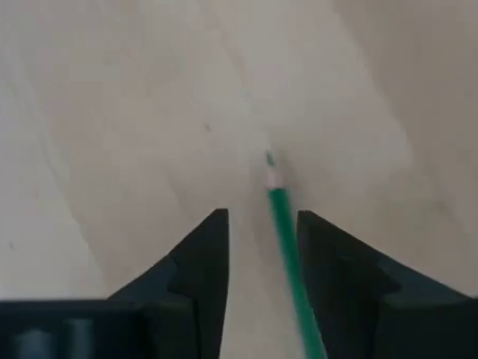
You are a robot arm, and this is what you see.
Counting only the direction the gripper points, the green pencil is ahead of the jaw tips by 2.9 cm.
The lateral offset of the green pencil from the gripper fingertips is 0.8 cm to the right.
